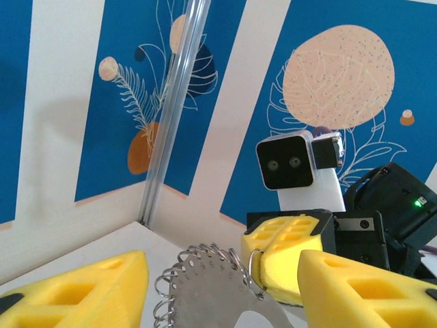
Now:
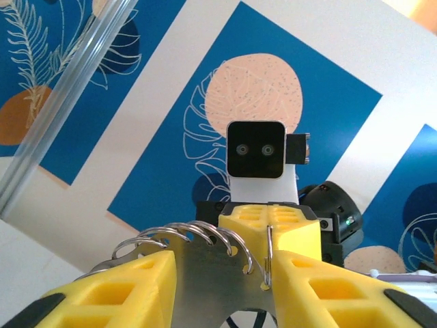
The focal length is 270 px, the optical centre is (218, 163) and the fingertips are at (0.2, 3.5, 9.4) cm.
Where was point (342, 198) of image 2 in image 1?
[405, 180]
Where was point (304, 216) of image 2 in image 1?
[312, 230]
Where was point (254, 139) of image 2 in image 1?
[281, 154]
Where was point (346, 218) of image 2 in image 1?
[415, 200]
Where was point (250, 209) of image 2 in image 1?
[274, 224]
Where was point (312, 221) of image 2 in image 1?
[313, 236]
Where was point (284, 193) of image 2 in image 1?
[326, 195]
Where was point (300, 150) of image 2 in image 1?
[330, 154]
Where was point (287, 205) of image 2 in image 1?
[313, 214]
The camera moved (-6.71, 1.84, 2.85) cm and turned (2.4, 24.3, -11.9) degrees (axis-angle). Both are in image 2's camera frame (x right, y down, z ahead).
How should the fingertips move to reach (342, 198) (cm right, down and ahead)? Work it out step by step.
Match in image 1: (405, 180)
Lens distortion: small
Without the rotation = (405, 180) rotated by (-2.4, -24.3, 11.9) degrees = (262, 209)
Shift in x = 262 − 342 = -80 px
Pixels from centre = 262 − 218 = 44 px
Depth = (focal length × move right − pixels from centre × move ahead) / shift = (270 × (-6.71) − 44 × 2.85) / (-80) = (-1811.7 − 125.4) / (-80) = -1937.1 / (-80) = 24.2 cm
Right of the camera = (x − centre x) × depth / focal length = (342 − 218) × 24.2 / 270 = 11.1 cm
Down from the camera = (y − centre y) × depth / focal length = (198 − 163) × 24.2 / 270 = 3.1 cm
From the fingertips = (right, down, depth) − fingertips = (11.1, 3.1, 24.2) − (0.2, 3.5, 9.4) = (10.9, -0.4, 14.8) cm
Is that point where the fingertips would close? no
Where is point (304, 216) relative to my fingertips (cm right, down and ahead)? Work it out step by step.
Match in image 1: (312, 230)
Lens distortion: small
Without the rotation = (312, 230) rotated by (-2.4, -24.3, 11.9) degrees = (179, 245)
Shift in x = 179 − 304 = -125 px
Pixels from centre = 179 − 218 = -39 px
Depth = (focal length × move right − pixels from centre × move ahead) / shift = (270 × (-6.71) − (-39) × 2.85) / (-125) = (-1811.7 − (-111.15)) / (-125) = -1700.55 / (-125) = 13.6 cm
Right of the camera = (x − centre x) × depth / focal length = (304 − 218) × 13.6 / 270 = 4.3 cm
Down from the camera = (y − centre y) × depth / focal length = (216 − 163) × 13.6 / 270 = 2.7 cm
From the fingertips = (right, down, depth) − fingertips = (4.3, 2.7, 13.6) − (0.2, 3.5, 9.4) = (4.1, -0.8, 4.2) cm
Is that point where the fingertips would close? no
